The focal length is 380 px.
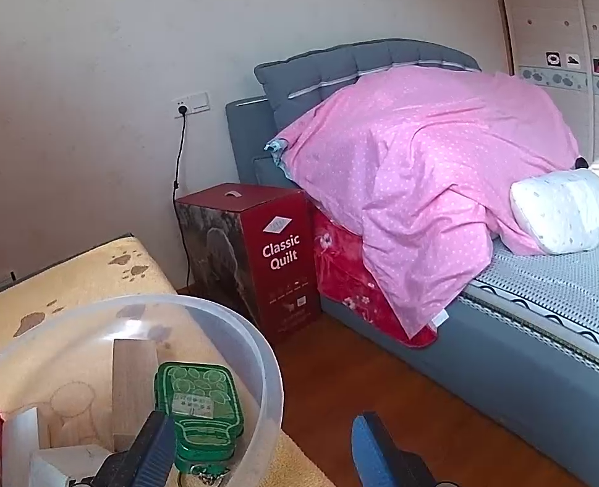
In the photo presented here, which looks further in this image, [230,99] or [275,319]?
[230,99]

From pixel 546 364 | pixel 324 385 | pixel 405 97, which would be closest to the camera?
pixel 546 364

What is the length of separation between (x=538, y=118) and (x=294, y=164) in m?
1.148

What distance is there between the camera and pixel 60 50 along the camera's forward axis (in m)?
1.200

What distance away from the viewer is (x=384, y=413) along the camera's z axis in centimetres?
100.7

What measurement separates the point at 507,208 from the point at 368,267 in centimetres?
46.4

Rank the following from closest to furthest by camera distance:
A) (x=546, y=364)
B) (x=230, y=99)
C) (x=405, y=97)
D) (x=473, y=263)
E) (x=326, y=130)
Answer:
1. (x=546, y=364)
2. (x=473, y=263)
3. (x=405, y=97)
4. (x=326, y=130)
5. (x=230, y=99)

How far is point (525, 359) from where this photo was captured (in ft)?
2.612

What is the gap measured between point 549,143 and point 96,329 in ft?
5.568

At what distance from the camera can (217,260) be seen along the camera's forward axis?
1.413 meters

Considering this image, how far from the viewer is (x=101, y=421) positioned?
0.625 feet

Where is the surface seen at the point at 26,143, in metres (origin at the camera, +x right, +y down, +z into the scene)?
(-1.060, -0.465, 1.209)

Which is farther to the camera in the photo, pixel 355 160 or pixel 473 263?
pixel 355 160

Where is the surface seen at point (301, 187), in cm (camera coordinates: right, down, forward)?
(1.1, -21.0, 142.0)

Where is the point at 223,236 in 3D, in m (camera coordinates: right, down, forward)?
(-0.262, -0.028, 1.311)

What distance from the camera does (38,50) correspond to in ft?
3.752

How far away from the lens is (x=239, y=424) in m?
0.165

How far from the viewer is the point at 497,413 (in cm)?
88.1

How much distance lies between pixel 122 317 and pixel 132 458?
0.217 metres

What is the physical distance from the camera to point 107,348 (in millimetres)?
261

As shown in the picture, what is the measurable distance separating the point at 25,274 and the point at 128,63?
98.7cm

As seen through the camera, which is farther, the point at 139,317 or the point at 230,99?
the point at 230,99

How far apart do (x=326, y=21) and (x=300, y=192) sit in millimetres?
1176
